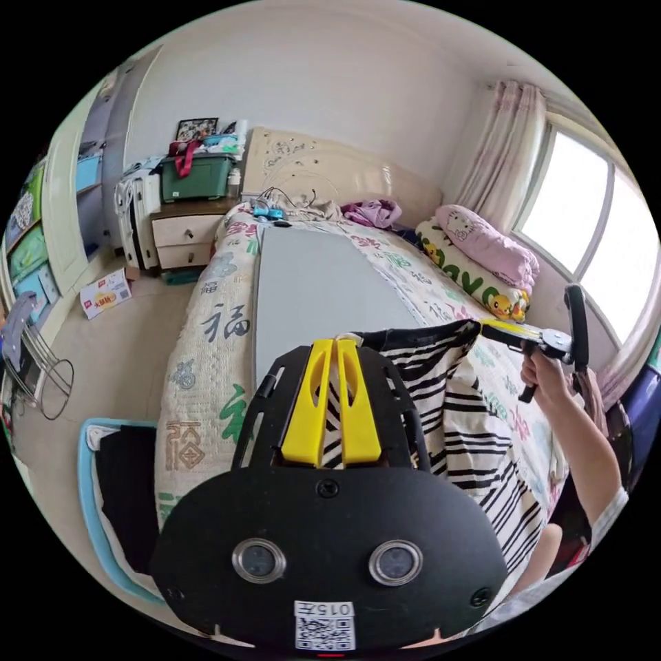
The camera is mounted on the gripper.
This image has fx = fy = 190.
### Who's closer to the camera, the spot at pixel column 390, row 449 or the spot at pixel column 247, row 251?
the spot at pixel column 390, row 449

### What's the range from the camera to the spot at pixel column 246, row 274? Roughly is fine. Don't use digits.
fifty-two centimetres

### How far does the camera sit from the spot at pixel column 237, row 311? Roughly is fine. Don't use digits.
forty-one centimetres

